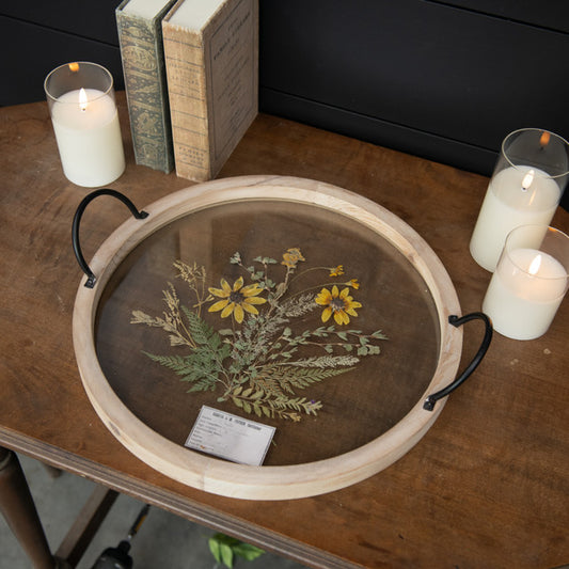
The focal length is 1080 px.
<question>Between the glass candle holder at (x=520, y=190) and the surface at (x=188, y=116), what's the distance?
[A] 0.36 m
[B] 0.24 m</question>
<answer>A</answer>
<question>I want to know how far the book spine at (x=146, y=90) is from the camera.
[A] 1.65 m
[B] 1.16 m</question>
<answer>B</answer>
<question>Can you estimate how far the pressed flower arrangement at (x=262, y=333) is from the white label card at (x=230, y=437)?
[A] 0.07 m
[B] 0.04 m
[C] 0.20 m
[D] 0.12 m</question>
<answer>D</answer>
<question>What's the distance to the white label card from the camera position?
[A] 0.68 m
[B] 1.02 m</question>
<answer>B</answer>
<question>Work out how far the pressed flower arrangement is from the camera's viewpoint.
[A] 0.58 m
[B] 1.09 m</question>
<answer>B</answer>
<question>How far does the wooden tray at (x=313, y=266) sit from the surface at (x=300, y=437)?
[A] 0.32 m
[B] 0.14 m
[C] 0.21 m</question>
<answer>C</answer>
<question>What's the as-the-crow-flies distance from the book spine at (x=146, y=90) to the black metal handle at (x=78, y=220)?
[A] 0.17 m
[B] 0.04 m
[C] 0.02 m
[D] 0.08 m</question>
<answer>A</answer>
